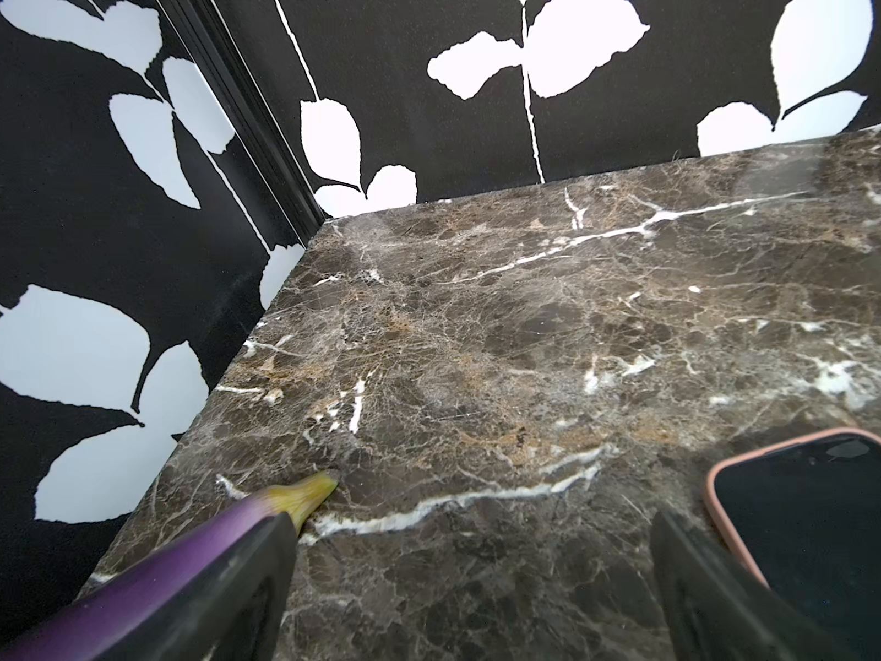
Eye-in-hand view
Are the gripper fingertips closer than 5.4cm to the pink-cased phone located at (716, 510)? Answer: no
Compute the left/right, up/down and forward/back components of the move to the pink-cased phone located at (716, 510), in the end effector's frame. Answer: right 10.1cm; down 4.5cm; forward 4.0cm
